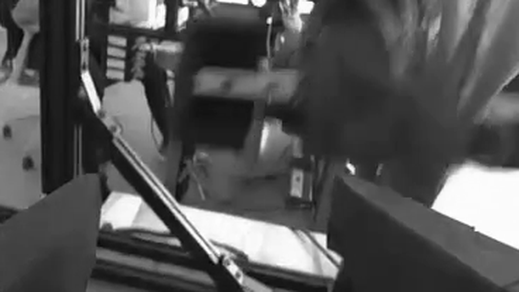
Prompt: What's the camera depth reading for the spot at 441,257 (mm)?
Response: 78 mm

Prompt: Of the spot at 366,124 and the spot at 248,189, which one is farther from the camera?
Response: The spot at 248,189

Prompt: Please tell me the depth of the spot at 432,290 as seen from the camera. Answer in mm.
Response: 81 mm

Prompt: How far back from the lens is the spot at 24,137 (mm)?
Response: 2342 mm

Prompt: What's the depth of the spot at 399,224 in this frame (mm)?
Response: 87 mm

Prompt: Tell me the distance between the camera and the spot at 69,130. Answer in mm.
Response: 464 mm

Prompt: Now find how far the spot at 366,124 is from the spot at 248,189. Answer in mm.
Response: 1777 mm

